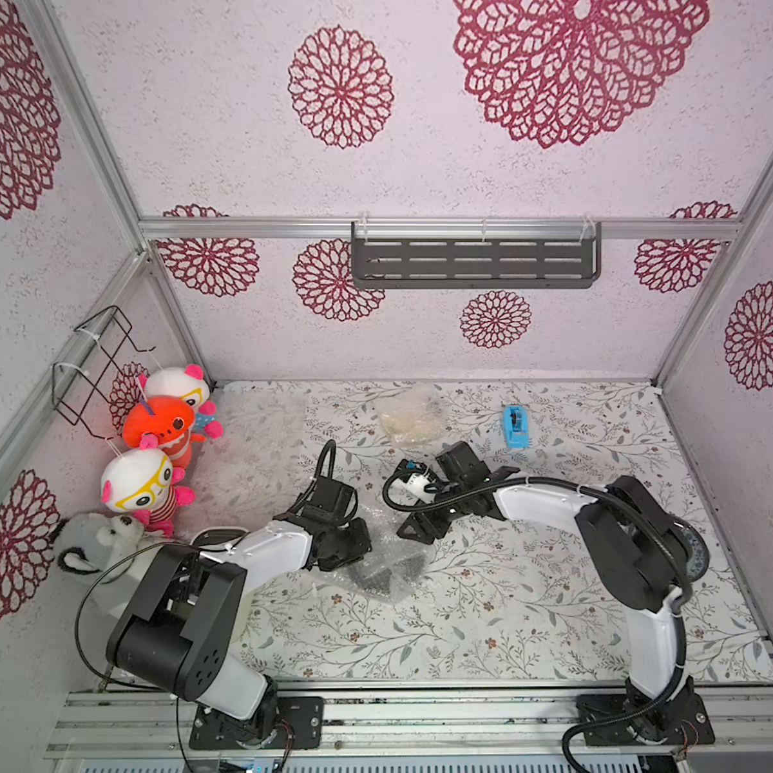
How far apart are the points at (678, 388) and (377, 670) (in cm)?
99.7
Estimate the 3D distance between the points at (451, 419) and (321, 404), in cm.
32.5
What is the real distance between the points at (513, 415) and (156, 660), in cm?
85.7
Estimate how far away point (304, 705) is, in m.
0.769
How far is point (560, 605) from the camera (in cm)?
87.9
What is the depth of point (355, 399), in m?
1.210
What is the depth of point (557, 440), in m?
1.128
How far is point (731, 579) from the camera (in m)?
0.910
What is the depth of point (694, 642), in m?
0.833
